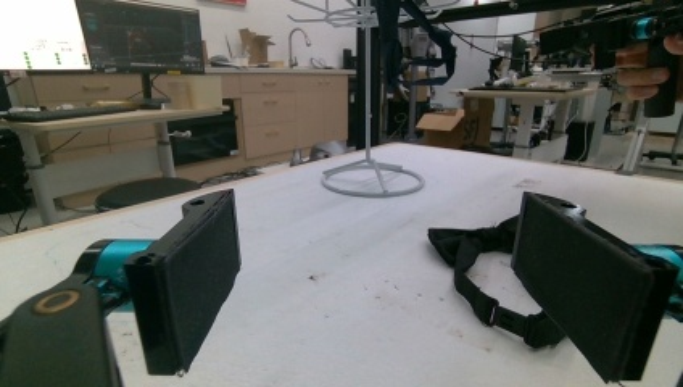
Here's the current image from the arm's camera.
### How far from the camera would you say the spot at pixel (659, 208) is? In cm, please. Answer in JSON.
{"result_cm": 38.2}

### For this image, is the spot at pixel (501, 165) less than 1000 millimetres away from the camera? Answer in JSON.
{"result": true}

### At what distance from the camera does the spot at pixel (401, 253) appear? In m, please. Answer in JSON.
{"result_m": 0.284}

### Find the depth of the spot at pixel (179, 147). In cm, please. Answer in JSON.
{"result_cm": 258.8}

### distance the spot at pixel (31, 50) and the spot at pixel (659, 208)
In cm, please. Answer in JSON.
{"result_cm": 185.3}

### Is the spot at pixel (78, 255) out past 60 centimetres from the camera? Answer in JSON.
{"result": false}

